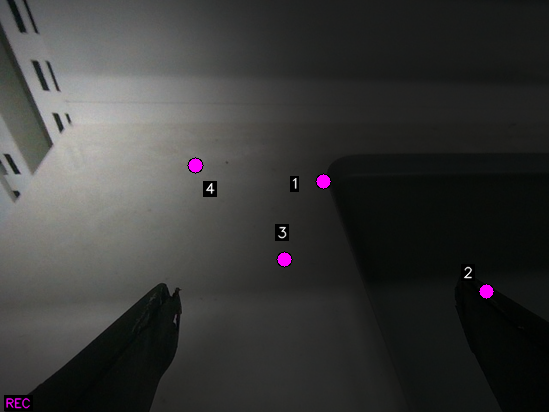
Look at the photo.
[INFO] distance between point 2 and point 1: 224 mm.
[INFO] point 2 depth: 87 mm.
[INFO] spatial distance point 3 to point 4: 133 mm.
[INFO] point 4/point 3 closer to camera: Point 3.
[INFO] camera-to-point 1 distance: 306 mm.
